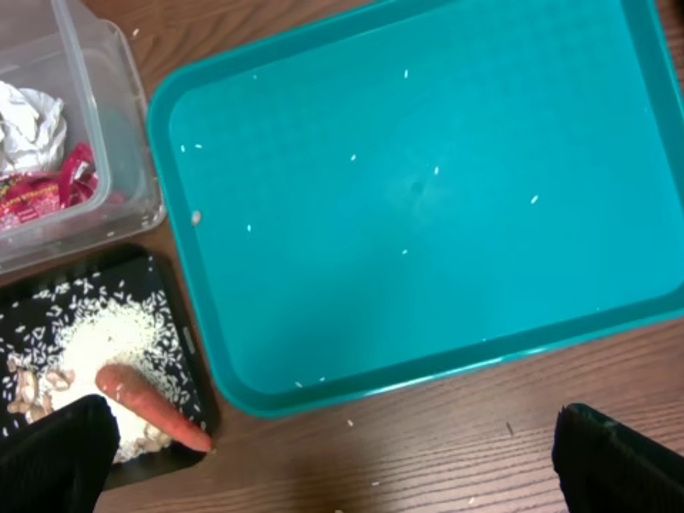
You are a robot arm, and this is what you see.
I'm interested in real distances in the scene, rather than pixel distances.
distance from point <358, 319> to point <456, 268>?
They're about 9.1 cm apart.
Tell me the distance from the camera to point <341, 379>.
I'd say 38.8 cm.
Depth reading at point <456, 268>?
The depth is 37.8 cm.
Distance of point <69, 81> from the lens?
It's 41.1 cm away.
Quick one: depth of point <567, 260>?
Approximately 37.0 cm.
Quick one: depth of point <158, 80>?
Maybe 40.5 cm.
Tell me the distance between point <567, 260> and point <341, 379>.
The distance is about 20.8 cm.
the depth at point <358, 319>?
Around 38.6 cm.
